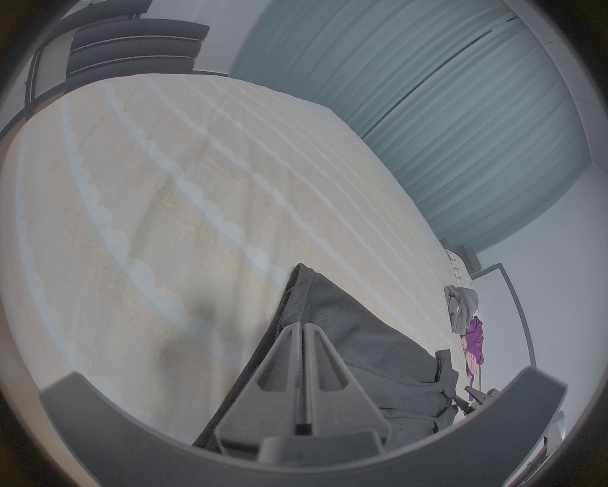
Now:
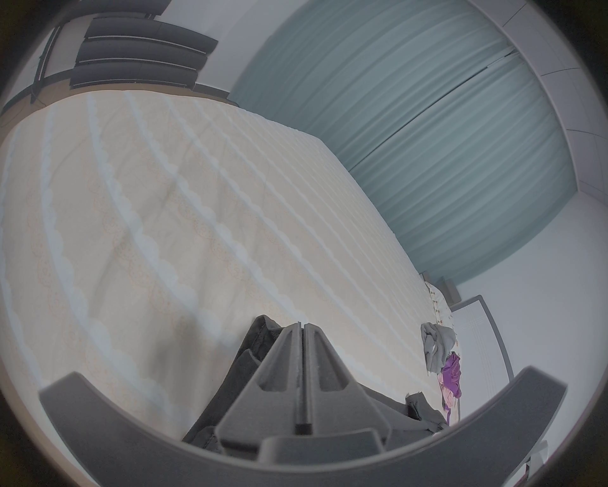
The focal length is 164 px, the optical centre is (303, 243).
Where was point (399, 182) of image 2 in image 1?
[414, 147]
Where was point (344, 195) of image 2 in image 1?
[361, 159]
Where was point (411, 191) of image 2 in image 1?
[426, 155]
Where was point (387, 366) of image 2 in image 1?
[418, 318]
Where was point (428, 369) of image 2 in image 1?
[454, 330]
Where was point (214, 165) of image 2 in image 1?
[239, 127]
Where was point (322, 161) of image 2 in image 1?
[335, 127]
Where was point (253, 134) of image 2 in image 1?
[267, 103]
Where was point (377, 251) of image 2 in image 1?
[398, 212]
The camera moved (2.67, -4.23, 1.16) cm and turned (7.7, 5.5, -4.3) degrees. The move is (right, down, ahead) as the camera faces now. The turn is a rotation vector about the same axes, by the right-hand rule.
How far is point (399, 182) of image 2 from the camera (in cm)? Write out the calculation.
In image 1: (414, 147)
Lens distortion: too large to triangulate
Depth by eye ~ 124.7 cm
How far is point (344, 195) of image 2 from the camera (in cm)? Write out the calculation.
In image 1: (361, 159)
Lens distortion: too large to triangulate
Depth by eye ~ 63.8 cm
